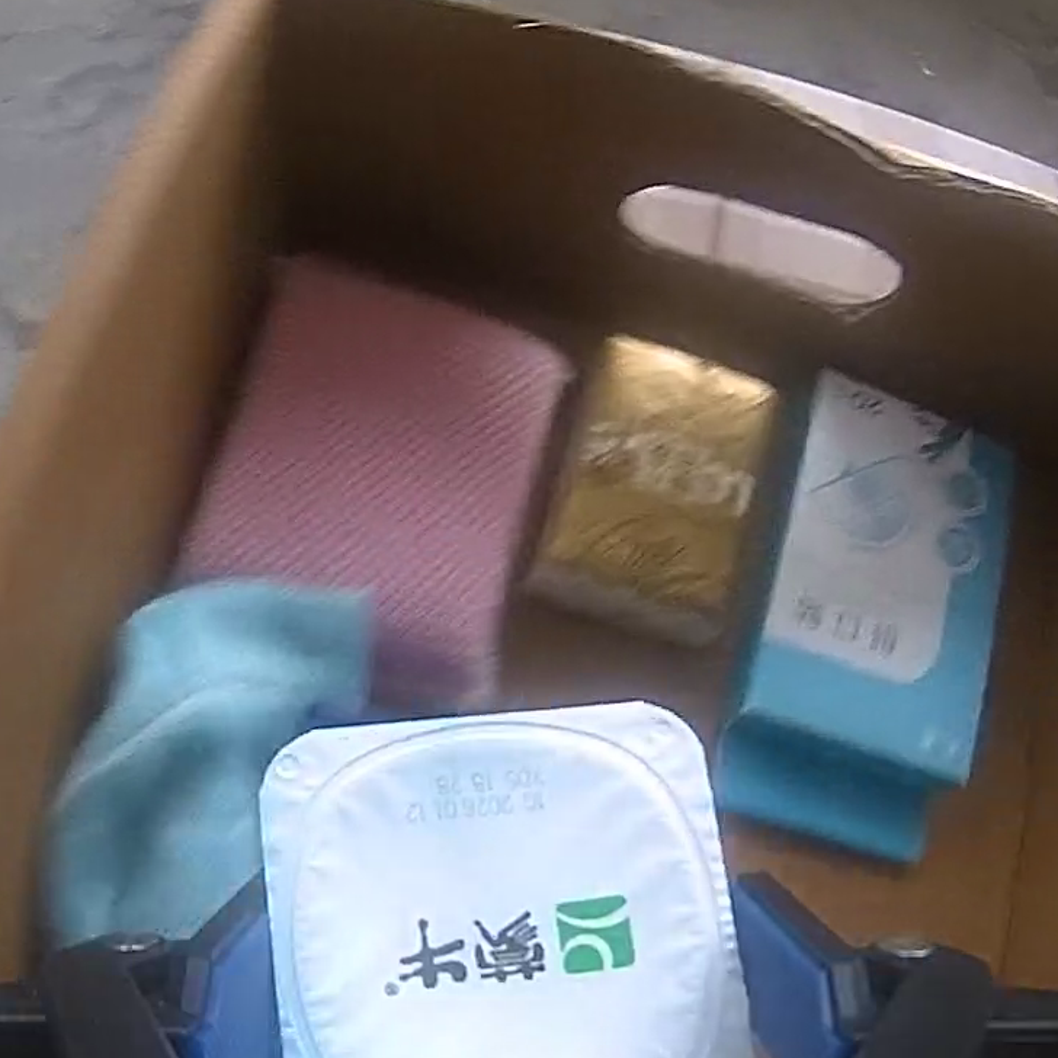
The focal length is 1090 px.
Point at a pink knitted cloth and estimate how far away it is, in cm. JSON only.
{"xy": [378, 459], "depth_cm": 26.5}
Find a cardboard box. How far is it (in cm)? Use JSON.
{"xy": [459, 151], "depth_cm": 25.9}
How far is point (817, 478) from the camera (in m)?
0.29
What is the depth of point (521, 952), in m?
0.12
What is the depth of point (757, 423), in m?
0.29
